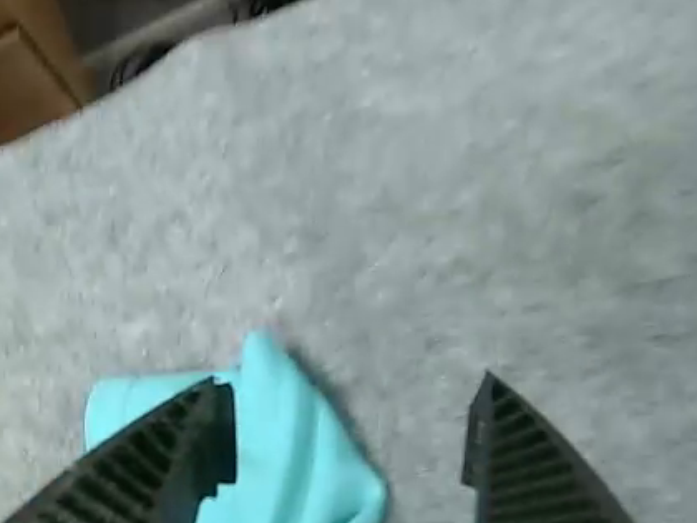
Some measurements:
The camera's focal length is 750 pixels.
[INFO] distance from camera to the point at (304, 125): 297 millimetres.
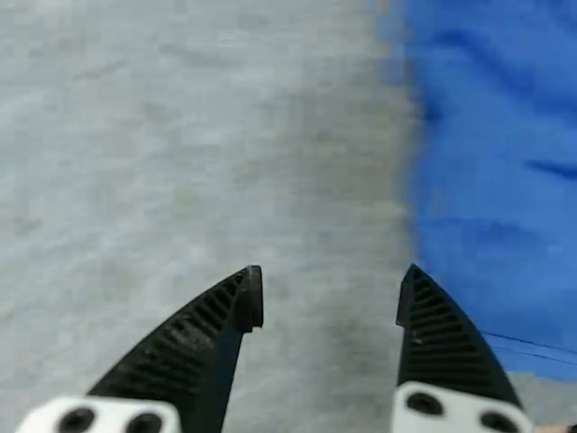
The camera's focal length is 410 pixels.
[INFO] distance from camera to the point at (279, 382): 206 millimetres.
